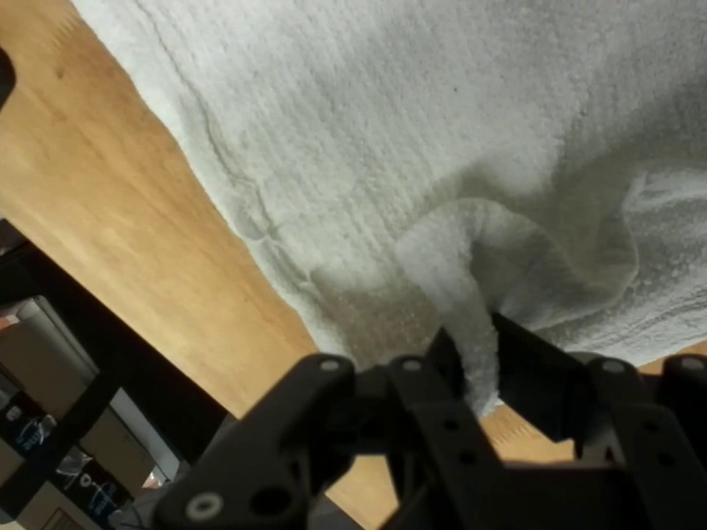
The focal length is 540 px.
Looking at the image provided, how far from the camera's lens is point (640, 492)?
76 mm

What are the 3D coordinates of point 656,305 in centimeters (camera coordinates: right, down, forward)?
(10.1, 1.4, 17.6)

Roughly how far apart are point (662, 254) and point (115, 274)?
0.251m

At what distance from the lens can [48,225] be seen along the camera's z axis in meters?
0.280

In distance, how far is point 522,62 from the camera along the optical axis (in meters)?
0.173

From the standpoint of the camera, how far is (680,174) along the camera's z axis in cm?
16.4

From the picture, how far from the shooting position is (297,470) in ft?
0.321

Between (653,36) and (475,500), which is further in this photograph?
(653,36)

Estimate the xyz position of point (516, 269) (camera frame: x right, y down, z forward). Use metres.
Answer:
(0.052, 0.002, 0.171)

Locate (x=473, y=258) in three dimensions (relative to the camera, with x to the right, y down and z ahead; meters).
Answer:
(0.038, -0.002, 0.168)

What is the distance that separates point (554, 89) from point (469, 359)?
95mm

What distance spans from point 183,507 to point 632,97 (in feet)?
0.556

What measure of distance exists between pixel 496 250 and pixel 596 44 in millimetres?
72

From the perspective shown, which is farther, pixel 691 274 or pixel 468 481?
pixel 691 274

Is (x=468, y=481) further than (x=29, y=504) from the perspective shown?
No

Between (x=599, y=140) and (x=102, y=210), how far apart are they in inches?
8.72

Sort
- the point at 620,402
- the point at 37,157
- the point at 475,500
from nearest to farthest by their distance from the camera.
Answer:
the point at 475,500
the point at 620,402
the point at 37,157

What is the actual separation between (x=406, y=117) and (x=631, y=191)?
77mm

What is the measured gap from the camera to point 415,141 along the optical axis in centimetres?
18.4

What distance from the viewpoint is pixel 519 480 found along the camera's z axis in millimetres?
84

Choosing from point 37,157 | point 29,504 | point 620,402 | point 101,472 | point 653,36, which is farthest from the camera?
point 101,472

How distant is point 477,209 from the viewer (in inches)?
6.52

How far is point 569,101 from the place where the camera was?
174 mm
